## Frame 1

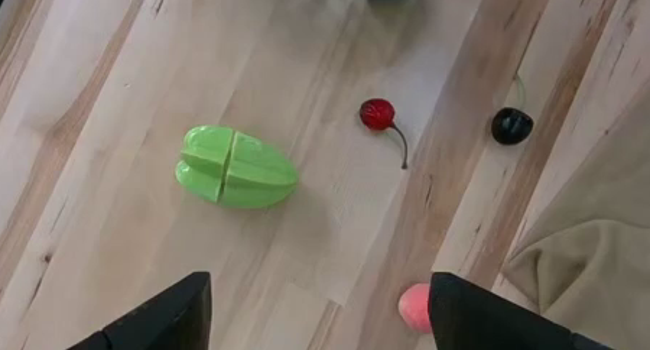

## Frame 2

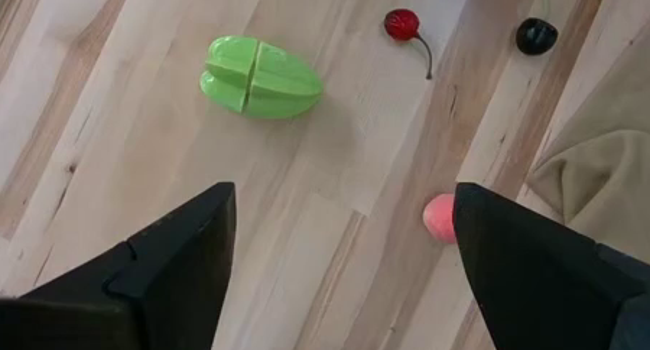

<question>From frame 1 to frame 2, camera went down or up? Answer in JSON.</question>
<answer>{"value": "down"}</answer>
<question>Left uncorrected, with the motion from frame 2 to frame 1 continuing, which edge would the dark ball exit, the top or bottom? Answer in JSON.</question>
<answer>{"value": "bottom"}</answer>
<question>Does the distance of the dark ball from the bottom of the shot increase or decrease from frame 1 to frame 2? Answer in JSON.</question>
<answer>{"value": "increase"}</answer>
